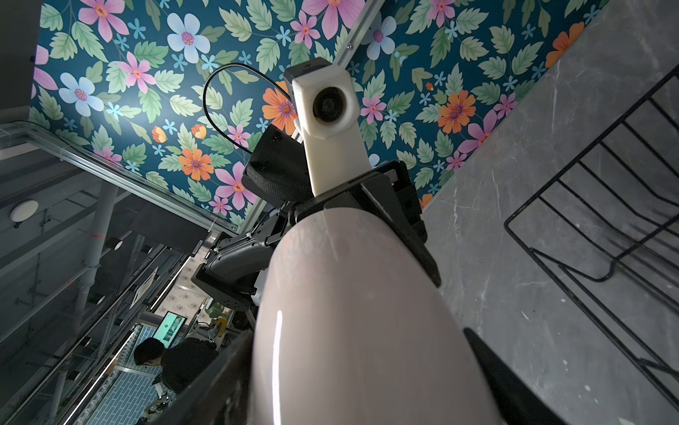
the spot at <559, 207> distance from lens ... 14.8 in
the spot at <450, 279>/the spot at <458, 173> closer to camera ... The spot at <450, 279>
range to the spot at <174, 46> ... 21.1 in
sensor-to-spot at <160, 176> distance ... 26.3 in
larger camera distance the spot at <123, 165> or the spot at <461, 203> ... The spot at <123, 165>
the spot at <160, 176> distance from the spot at <174, 46> ... 12.7 in
